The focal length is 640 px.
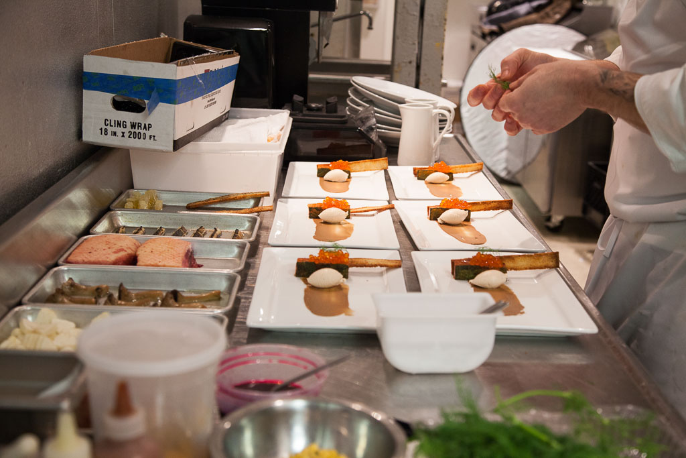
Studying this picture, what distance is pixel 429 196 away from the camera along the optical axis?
187cm

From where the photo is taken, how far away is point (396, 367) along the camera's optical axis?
1.02m

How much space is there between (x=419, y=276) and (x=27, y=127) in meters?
0.88

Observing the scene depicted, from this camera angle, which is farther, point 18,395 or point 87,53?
point 87,53

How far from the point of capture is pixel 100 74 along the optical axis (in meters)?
1.51

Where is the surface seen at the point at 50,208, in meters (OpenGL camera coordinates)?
(-0.59, 0.04, -1.29)

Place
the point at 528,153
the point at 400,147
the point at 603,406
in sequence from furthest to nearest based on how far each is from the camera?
the point at 528,153 > the point at 400,147 > the point at 603,406

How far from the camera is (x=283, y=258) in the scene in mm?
1402

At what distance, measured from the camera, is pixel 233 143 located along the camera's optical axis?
1696 millimetres

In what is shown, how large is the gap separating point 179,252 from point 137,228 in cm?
31

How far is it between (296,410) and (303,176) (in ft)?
4.19

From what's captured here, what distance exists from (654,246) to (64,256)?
1.33m

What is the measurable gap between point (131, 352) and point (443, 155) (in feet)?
6.07

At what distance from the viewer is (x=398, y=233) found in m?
1.65

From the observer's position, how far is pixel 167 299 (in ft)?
3.88

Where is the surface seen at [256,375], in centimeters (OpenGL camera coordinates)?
(-12, -21, -91)

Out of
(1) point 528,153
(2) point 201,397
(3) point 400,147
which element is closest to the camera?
(2) point 201,397

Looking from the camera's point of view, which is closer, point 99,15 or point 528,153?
point 99,15

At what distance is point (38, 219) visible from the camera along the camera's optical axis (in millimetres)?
1230

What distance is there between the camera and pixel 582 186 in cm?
428

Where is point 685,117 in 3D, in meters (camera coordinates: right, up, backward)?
(0.64, 0.21, -1.19)

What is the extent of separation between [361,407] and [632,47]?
122cm

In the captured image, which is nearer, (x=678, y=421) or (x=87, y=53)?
(x=678, y=421)
